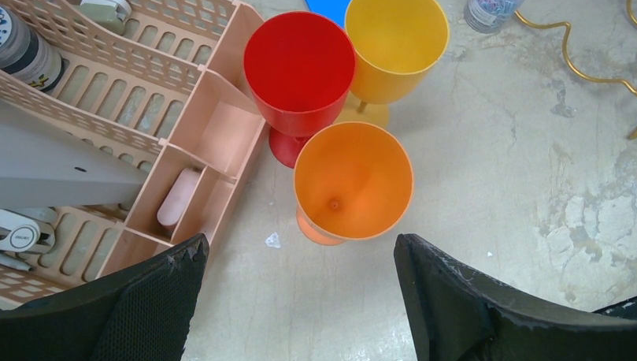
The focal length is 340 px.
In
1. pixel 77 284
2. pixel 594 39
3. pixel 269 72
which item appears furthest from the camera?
pixel 594 39

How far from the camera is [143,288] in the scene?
9.4cm

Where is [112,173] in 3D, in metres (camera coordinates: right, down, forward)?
(-0.178, -0.006, 0.295)

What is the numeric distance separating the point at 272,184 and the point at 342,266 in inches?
4.81

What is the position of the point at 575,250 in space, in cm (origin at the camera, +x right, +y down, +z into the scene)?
(31.5, 8.5, 40.2)

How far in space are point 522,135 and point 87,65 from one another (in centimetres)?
54.4

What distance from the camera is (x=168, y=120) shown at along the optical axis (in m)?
0.399

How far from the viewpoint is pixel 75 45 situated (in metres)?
0.380

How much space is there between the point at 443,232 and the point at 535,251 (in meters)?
0.116

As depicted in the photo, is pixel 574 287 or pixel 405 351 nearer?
pixel 405 351

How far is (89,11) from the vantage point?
38.8 centimetres

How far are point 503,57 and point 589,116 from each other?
0.458ft

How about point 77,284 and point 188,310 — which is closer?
point 188,310

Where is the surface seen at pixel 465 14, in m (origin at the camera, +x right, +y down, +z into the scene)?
(0.204, -0.230, 0.463)

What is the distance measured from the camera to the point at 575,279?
0.393 meters

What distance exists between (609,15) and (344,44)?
0.493m

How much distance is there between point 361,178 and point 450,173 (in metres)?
0.165

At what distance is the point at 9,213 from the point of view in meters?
0.335

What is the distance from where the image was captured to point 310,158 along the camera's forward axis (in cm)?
25.8

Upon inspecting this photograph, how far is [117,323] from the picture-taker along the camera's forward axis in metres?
0.082

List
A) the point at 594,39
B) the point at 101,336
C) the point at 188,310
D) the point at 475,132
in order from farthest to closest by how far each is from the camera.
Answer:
the point at 594,39 → the point at 475,132 → the point at 188,310 → the point at 101,336

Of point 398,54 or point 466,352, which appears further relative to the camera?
point 398,54

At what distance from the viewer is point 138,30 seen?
0.418 meters
